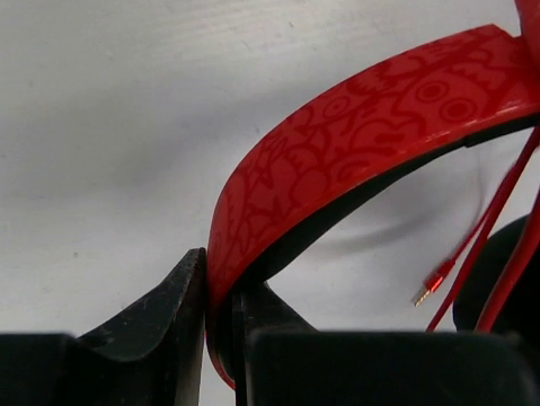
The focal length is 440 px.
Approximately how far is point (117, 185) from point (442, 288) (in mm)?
221

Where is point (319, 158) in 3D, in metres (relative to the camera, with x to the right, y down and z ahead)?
(0.010, -0.009, 0.090)

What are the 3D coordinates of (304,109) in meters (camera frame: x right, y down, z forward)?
(0.008, -0.021, 0.100)

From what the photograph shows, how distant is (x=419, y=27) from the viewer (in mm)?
252

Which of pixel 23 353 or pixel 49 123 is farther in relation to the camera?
pixel 49 123

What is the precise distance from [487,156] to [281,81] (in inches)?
5.36

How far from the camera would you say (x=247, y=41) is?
241mm

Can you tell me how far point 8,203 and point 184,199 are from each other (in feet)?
0.337

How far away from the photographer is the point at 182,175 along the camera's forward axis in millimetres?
257

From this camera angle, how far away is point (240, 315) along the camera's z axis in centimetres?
8.9

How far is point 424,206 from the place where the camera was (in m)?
0.284

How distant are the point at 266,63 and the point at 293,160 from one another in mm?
166

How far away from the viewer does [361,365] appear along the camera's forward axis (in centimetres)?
3.3

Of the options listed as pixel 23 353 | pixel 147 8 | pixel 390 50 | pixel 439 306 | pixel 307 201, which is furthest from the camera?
pixel 439 306

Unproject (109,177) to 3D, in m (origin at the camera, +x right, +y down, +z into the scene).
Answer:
(-0.093, -0.015, 0.251)

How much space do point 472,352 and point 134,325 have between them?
2.30 inches

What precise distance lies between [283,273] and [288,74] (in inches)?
4.80

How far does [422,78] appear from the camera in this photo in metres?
0.087

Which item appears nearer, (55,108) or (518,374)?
(518,374)

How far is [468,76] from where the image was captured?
0.274ft

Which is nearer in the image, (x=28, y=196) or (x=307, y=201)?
(x=307, y=201)

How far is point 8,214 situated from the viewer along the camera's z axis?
9.80 inches

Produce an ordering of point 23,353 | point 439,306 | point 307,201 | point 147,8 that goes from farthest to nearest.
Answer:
1. point 439,306
2. point 147,8
3. point 307,201
4. point 23,353
